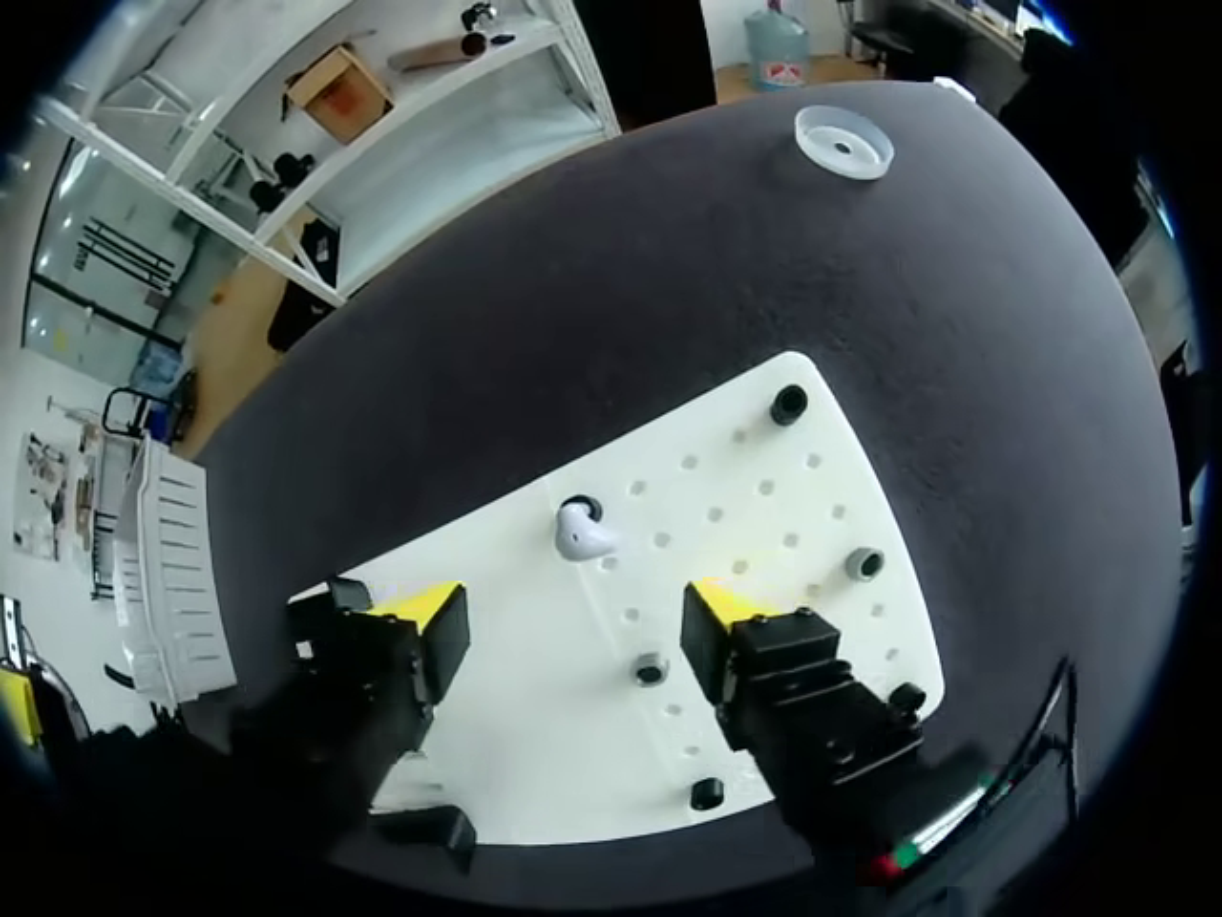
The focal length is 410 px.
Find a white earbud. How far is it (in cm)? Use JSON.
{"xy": [583, 539], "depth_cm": 11.0}
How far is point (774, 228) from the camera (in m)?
0.155
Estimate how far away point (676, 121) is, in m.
0.188
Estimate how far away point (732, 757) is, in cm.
10.9
